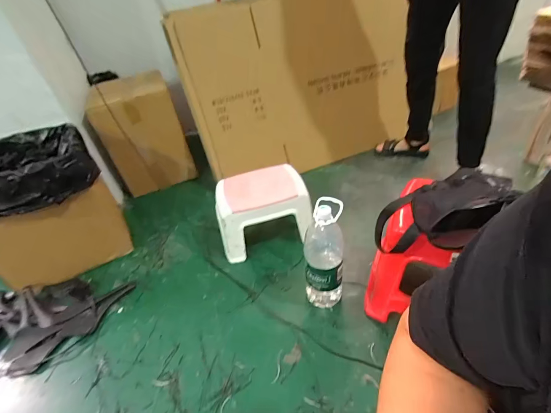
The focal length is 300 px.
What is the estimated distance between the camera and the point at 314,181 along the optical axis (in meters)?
1.290

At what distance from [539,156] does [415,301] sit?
4.082ft

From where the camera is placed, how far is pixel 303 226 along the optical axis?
1.004 m

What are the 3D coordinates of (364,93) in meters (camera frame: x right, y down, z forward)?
(0.437, -0.552, 1.475)

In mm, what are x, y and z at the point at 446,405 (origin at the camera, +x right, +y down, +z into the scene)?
(146, 169, 256)

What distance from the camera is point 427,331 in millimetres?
300

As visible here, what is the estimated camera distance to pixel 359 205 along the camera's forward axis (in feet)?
3.897

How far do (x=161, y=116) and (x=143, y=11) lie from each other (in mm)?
569

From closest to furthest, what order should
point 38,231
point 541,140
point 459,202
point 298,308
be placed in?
point 459,202 → point 298,308 → point 38,231 → point 541,140

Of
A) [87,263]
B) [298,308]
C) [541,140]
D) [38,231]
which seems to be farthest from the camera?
[541,140]

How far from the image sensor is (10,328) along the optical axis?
0.898 meters

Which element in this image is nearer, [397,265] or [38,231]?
[397,265]

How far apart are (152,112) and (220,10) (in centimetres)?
45.4

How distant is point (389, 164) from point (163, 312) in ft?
3.494

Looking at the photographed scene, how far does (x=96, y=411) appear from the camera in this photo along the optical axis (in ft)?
2.322

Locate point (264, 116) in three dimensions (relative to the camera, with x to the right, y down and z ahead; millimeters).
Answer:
(-46, -387, 1299)

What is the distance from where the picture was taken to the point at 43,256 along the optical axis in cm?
97.1

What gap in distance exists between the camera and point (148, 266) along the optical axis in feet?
3.424

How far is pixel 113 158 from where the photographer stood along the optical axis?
1.201 meters

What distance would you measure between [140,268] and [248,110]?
28.70 inches

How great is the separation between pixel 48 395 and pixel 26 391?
6.5 centimetres

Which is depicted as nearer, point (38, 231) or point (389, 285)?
point (389, 285)

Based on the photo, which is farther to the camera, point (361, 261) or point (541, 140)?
point (541, 140)
